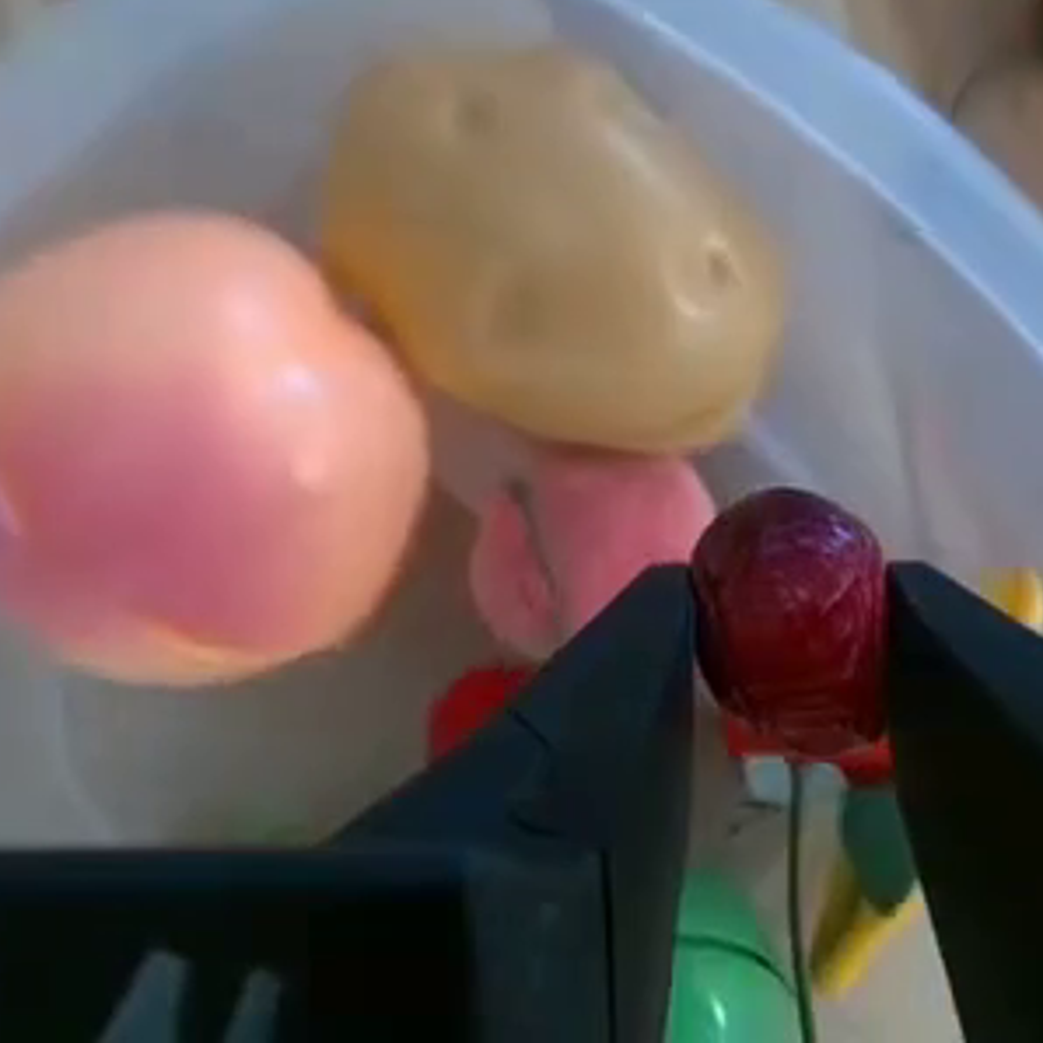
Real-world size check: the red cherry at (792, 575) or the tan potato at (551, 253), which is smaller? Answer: the red cherry
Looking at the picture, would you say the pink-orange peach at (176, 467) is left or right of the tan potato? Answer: left
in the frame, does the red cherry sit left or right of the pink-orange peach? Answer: right
